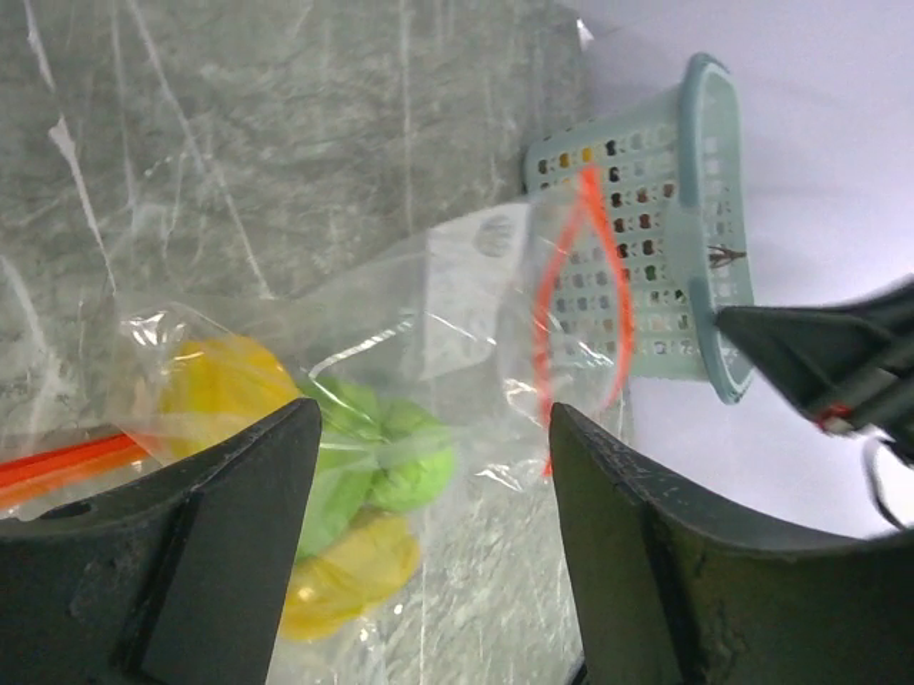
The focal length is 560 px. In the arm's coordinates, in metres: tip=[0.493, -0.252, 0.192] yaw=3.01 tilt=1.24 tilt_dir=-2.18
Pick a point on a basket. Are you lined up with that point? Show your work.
Basket: at (696, 216)
Going straight down, the gripper lands at: (185, 415)
Gap right in the image ~ 0.326 m
Gap up in the image ~ 0.156 m
Image right, in the arm's axes = (cos(yaw), sin(yaw)) = (cos(3.01), sin(3.01)) = (-0.991, 0.131)
Image up, in the arm's axes = (-sin(yaw), cos(yaw)) = (-0.131, -0.991)
Move = gap right * image right + gap up * image up = 0.326 * (-0.991, 0.131) + 0.156 * (-0.131, -0.991) = (-0.344, -0.112) m
New position = tip + move = (0.493, -0.252) + (-0.344, -0.112) = (0.149, -0.364) m
Length of the move = sqrt((-0.344)**2 + (-0.112)**2) = 0.362 m
Lined up (within 0.02 m)? 0.362 >= 0.02, so no
